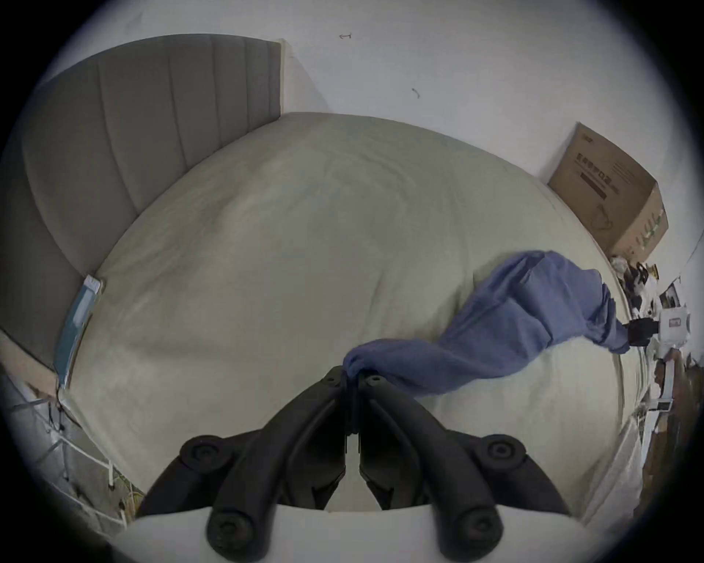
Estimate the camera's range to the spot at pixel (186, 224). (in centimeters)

22.0 cm

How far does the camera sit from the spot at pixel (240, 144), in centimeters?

41.9 cm

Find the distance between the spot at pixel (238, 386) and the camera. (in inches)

5.0 in

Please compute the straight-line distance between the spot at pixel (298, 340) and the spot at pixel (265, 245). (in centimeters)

11.3 cm

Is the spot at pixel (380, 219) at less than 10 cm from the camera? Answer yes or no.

no

